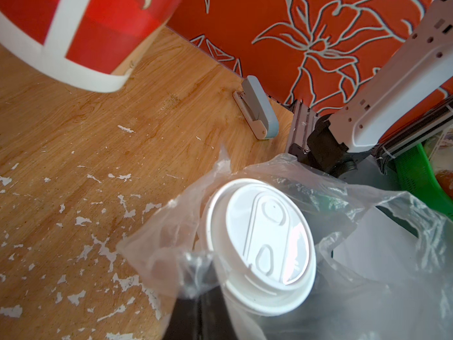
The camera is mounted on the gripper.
| the grey stapler near (257, 107)_width | 6.6cm |
| the grey stapler near (257, 107) longest dimension | 15.0cm |
| distance from camera to the grey stapler near (257, 107) | 51.0cm |
